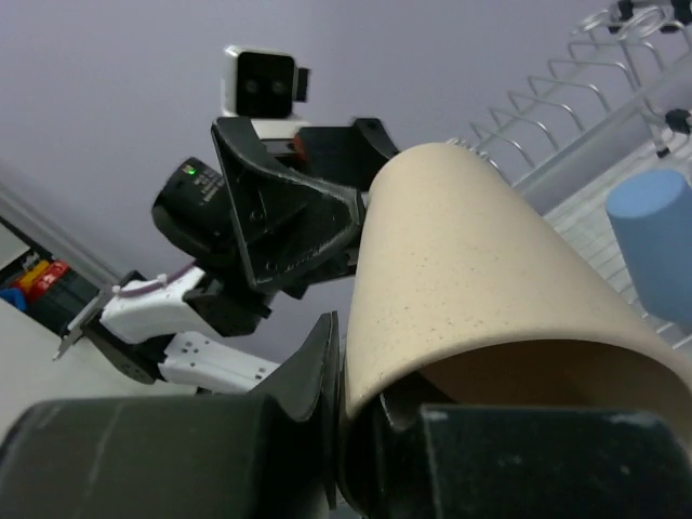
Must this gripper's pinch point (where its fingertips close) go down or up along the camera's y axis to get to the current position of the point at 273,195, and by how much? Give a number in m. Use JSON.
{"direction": "up", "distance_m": 0.054}

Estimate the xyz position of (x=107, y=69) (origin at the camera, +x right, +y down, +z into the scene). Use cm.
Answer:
(-35.6, -28.3, 60.5)

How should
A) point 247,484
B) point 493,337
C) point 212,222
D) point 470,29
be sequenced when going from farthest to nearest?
point 470,29, point 212,222, point 493,337, point 247,484

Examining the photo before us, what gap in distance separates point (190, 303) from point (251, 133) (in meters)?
0.204

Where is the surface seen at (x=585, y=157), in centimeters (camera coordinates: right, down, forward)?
(38.5, -18.2, 70.3)

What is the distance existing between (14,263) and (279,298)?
280.2 centimetres

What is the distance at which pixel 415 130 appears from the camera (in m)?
0.668

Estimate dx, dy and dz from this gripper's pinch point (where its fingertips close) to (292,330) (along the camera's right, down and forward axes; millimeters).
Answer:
(-120, 108, 685)

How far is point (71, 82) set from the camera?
23.97 inches

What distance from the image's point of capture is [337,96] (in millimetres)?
638

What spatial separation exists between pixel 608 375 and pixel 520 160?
661mm

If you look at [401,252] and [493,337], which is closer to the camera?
[493,337]

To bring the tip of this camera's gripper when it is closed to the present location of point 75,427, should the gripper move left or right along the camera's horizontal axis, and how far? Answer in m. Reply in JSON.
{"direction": "left", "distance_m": 0.020}

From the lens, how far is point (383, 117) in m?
0.656

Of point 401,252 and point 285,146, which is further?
point 285,146

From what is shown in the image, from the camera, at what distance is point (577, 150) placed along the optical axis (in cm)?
42.6

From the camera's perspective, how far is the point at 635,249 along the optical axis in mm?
368

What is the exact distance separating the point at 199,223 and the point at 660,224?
361mm

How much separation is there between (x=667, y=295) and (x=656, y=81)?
0.672 ft

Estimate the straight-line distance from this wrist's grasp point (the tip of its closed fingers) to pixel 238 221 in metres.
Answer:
0.106

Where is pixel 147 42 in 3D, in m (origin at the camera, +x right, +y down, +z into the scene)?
(-0.292, -0.316, 0.593)

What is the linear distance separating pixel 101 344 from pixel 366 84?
502mm

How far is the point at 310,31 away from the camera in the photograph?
598mm

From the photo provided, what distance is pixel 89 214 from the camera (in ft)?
2.287

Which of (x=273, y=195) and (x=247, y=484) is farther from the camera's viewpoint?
(x=273, y=195)

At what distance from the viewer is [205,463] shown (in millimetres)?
30

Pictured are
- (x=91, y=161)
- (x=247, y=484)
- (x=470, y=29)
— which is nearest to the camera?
(x=247, y=484)
